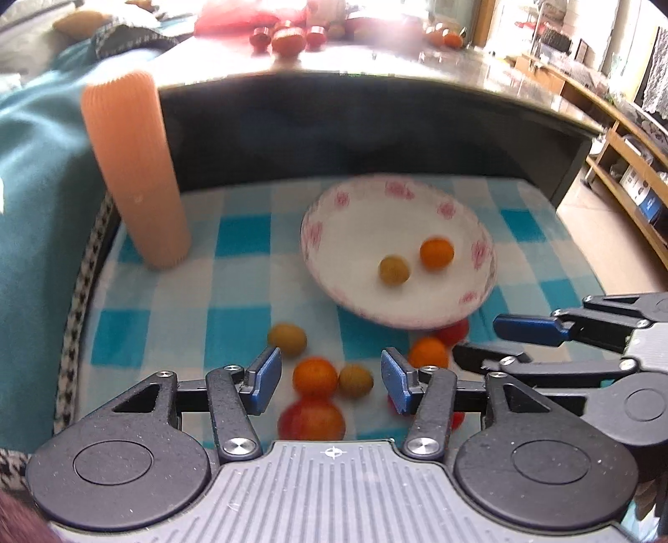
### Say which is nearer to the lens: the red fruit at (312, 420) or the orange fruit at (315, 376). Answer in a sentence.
Between the red fruit at (312, 420) and the orange fruit at (315, 376), the one closer to the camera is the red fruit.

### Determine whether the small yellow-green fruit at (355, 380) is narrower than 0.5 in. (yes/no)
no

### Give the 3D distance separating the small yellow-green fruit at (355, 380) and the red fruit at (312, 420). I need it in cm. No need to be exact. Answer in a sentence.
The small yellow-green fruit at (355, 380) and the red fruit at (312, 420) are 5 cm apart.

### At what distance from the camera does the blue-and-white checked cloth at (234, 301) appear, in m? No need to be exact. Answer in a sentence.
The blue-and-white checked cloth at (234, 301) sits 0.26 m from the camera.

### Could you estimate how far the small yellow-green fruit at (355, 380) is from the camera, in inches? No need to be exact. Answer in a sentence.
In camera coordinates, the small yellow-green fruit at (355, 380) has a depth of 8 in.

